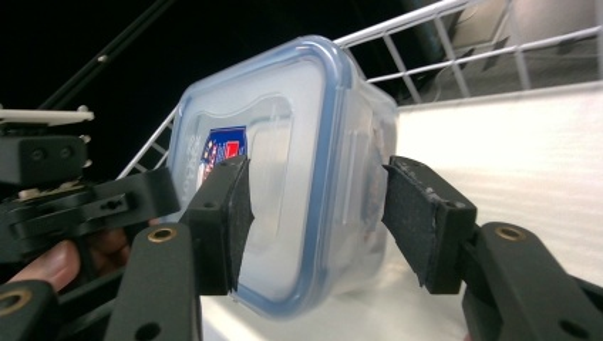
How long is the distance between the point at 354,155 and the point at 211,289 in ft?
0.186

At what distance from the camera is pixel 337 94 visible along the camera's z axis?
9.4 cm

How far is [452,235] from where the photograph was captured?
76 mm

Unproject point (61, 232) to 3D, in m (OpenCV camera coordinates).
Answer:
(-0.115, 0.030, 0.148)

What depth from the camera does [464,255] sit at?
2.90 inches

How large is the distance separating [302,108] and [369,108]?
0.022 m

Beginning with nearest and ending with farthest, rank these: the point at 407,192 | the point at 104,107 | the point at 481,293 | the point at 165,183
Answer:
1. the point at 481,293
2. the point at 407,192
3. the point at 165,183
4. the point at 104,107

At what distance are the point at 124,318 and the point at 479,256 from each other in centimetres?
7.0

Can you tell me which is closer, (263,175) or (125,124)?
(263,175)

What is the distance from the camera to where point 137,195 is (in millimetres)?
144

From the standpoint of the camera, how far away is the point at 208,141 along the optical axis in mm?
177

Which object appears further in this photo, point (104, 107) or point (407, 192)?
point (104, 107)

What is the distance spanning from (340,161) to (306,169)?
0.037ft

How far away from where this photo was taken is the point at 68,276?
15.8cm

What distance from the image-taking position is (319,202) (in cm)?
9.5

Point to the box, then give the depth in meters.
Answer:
[299,157], 0.102 meters

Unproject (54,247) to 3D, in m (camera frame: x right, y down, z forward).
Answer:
(-0.122, 0.038, 0.153)

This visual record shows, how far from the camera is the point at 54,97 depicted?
0.953 m
